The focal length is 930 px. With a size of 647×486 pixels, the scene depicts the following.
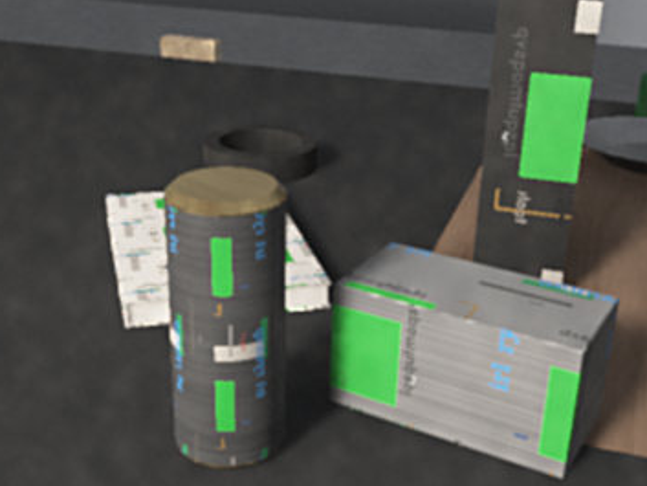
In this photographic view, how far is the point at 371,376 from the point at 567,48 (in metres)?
0.230

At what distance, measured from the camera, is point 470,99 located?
109.7 cm

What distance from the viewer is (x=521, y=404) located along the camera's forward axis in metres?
0.431

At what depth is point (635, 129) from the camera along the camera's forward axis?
94.9cm

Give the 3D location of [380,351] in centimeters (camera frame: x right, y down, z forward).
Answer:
(2.9, 5.4, 46.4)

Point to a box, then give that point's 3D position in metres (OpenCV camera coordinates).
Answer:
[539,99], at (0.131, -0.086, 0.562)

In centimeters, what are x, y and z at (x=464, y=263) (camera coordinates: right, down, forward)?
(7.5, 1.1, 49.2)

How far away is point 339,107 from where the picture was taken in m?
1.049

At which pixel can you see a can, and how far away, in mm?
[228, 314], 402 mm

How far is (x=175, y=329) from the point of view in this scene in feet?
1.371

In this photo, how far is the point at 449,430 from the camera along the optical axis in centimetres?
45.7

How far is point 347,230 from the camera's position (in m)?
0.716

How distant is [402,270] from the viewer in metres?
0.481
